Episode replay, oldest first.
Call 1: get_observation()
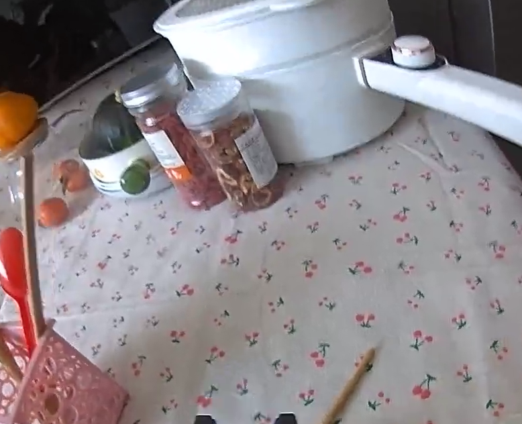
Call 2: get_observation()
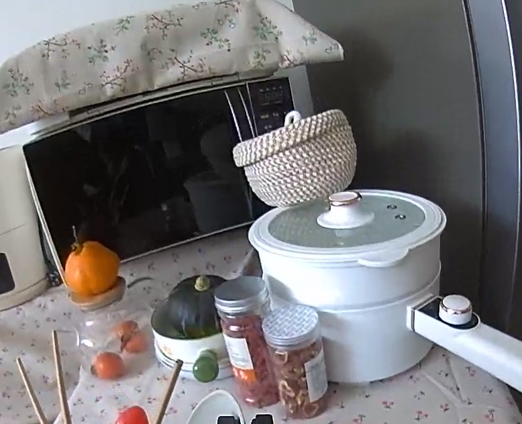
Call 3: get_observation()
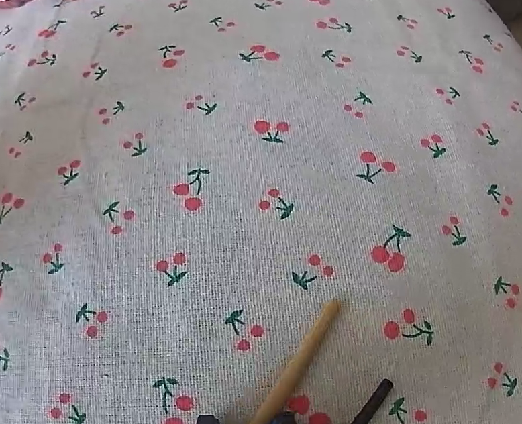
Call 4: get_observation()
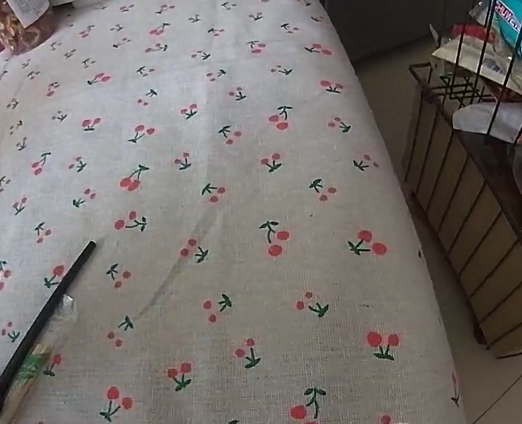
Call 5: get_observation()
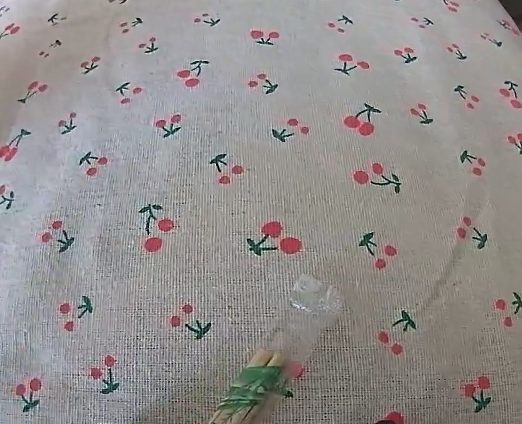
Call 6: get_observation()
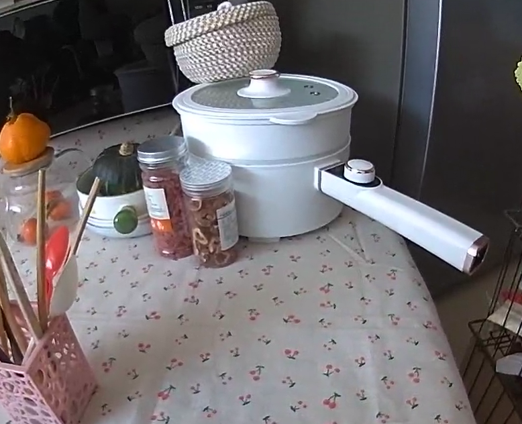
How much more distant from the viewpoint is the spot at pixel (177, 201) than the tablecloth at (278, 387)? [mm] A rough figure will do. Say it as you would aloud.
one hundred forty-three millimetres
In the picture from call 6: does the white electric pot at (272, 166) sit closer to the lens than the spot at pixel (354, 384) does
nope
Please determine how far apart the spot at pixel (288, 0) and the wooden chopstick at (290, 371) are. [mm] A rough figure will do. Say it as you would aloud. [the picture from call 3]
one hundred eighty-nine millimetres
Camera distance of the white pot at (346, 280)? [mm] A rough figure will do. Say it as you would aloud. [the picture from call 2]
three hundred ninety-eight millimetres
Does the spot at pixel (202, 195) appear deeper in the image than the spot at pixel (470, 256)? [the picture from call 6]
yep
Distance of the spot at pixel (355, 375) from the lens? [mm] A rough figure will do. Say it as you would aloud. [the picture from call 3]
one hundred twenty-one millimetres
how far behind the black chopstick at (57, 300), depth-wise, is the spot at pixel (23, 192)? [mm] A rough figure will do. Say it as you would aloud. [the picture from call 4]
forty-five millimetres
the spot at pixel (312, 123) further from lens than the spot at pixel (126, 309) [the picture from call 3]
yep
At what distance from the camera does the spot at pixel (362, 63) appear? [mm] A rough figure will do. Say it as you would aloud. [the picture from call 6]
six hundred ninety-six millimetres
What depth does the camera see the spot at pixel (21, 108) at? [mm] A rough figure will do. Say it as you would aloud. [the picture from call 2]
five hundred eighteen millimetres
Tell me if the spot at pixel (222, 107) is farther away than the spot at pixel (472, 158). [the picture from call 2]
yep
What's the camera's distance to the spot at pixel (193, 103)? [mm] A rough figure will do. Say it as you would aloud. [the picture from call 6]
five hundred one millimetres
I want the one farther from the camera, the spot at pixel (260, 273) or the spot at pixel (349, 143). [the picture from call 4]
the spot at pixel (349, 143)
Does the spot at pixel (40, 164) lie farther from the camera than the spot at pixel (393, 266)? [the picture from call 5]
yep
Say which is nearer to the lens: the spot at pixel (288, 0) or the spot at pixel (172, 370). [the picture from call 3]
the spot at pixel (172, 370)
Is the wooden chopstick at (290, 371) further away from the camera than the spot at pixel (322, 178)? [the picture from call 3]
nope
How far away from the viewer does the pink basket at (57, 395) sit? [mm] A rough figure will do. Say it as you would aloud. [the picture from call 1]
two hundred twenty-six millimetres
